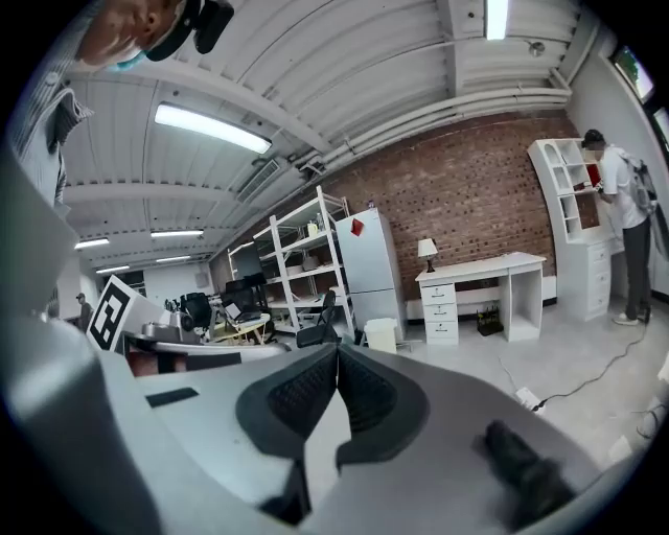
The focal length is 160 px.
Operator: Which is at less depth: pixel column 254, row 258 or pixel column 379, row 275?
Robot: Pixel column 379, row 275.
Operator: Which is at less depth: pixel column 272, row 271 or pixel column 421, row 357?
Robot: Pixel column 421, row 357.
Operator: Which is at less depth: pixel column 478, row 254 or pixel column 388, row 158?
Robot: Pixel column 478, row 254.
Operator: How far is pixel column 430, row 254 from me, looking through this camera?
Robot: 1.54m.
